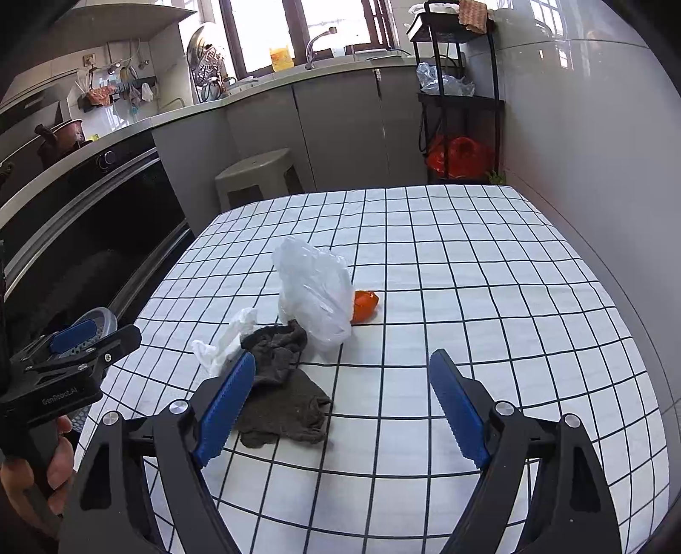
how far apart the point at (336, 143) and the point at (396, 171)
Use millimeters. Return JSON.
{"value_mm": 290}

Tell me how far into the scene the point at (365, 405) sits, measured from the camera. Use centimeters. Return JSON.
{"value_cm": 19.3}

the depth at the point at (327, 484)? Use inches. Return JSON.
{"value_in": 5.9}

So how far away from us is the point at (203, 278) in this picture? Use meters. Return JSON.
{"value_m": 0.377}

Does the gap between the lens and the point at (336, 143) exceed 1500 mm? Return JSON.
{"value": false}

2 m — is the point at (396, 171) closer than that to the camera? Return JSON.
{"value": true}

